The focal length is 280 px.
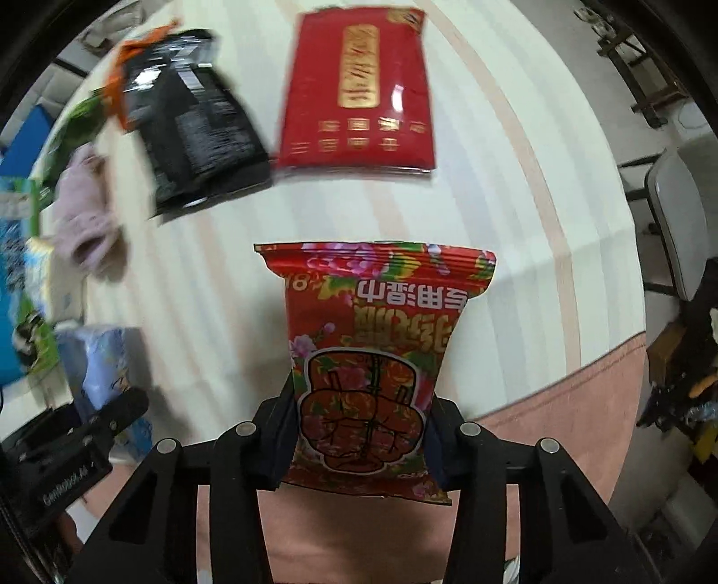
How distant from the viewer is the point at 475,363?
137mm

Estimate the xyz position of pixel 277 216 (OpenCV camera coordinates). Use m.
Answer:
(-0.041, -0.043, 0.125)

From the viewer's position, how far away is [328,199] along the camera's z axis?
4.85 inches

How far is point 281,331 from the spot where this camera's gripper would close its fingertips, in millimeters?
46

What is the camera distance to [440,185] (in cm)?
12.1

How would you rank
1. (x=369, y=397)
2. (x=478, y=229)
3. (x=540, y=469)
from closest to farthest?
1. (x=540, y=469)
2. (x=369, y=397)
3. (x=478, y=229)

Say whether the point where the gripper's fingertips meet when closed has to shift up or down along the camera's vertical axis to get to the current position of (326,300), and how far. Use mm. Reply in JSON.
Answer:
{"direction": "up", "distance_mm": 38}

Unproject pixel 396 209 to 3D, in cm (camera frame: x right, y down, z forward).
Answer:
(1.7, -4.5, 12.3)

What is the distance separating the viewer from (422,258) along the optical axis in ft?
0.227

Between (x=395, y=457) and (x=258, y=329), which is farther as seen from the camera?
(x=258, y=329)

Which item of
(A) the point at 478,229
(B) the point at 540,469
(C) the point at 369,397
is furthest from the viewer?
(A) the point at 478,229

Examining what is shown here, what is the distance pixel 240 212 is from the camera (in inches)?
4.93

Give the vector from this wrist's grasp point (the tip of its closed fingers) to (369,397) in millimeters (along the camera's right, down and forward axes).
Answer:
(2, -7, -47)

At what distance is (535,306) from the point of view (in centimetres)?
12.8

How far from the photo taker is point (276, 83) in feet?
0.361

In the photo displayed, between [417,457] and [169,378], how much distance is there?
0.498 feet

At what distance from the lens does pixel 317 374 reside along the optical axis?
3.22 inches

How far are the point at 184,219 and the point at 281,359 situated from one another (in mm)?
96

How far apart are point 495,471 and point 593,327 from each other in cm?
13.4

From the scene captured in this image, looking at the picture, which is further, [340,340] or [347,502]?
[347,502]

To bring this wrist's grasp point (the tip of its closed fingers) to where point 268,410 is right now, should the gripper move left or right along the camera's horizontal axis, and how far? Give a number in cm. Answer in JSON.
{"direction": "left", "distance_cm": 3.2}

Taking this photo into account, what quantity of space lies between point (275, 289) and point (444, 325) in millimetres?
85

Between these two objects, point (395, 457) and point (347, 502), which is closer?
point (395, 457)

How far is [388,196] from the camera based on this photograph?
12.2 cm

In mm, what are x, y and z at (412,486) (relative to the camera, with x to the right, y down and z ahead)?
(20, 71, 88)

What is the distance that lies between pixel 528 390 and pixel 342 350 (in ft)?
0.412
